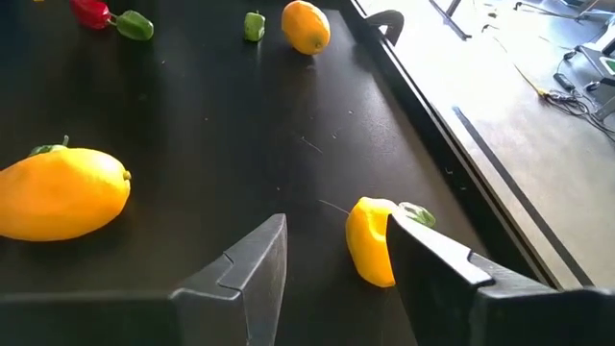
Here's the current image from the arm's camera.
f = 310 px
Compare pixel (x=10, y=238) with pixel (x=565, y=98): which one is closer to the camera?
Pixel (x=10, y=238).
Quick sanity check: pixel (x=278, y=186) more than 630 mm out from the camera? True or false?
False.
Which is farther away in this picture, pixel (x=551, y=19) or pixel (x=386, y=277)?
Pixel (x=551, y=19).
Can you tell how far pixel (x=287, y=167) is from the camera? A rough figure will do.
Approximately 302 mm.
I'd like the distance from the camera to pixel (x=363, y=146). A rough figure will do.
Approximately 346 mm.
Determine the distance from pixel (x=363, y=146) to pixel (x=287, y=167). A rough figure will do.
Approximately 95 mm.
